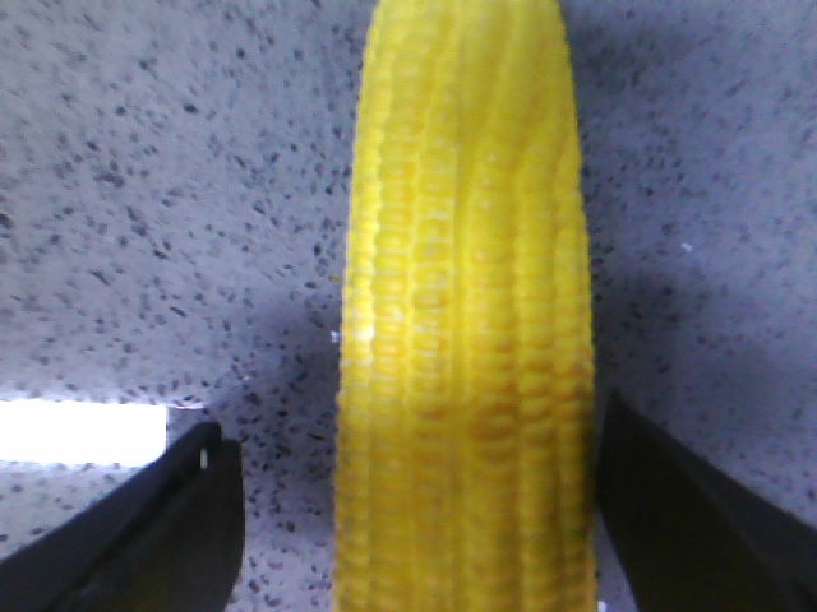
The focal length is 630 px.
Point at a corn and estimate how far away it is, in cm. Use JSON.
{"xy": [464, 502], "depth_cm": 10.6}
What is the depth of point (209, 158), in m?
0.15
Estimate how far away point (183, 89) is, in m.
0.15
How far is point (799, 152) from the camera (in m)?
0.16
